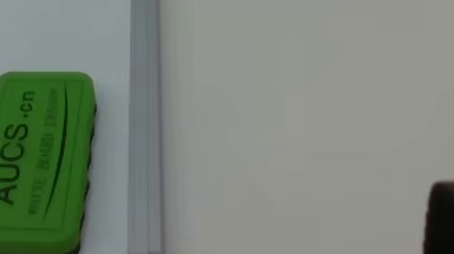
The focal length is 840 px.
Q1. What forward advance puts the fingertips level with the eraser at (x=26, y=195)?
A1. 258 millimeters

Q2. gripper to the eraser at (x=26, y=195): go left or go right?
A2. left

